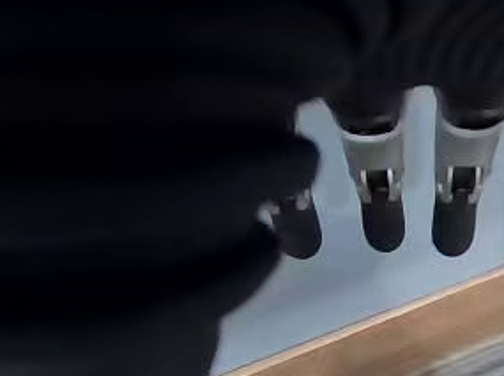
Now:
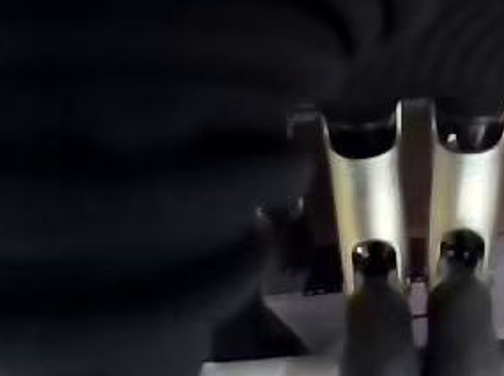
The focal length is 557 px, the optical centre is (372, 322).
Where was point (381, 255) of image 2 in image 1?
moved
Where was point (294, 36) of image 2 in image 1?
on the gripper
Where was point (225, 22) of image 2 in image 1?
on the gripper
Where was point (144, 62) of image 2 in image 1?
on the gripper
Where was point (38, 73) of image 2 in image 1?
on the gripper
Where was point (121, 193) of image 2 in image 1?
on the gripper
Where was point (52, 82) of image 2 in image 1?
on the gripper
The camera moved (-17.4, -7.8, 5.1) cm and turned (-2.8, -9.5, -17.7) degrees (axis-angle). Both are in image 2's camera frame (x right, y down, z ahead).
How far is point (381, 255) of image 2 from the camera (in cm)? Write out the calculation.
In image 1: it moved, so can't triangulate
Depth ≈ 12.4 cm
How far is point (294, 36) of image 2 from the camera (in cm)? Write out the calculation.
In image 1: it moves with the camera, so can't triangulate
Depth ≈ 6.2 cm
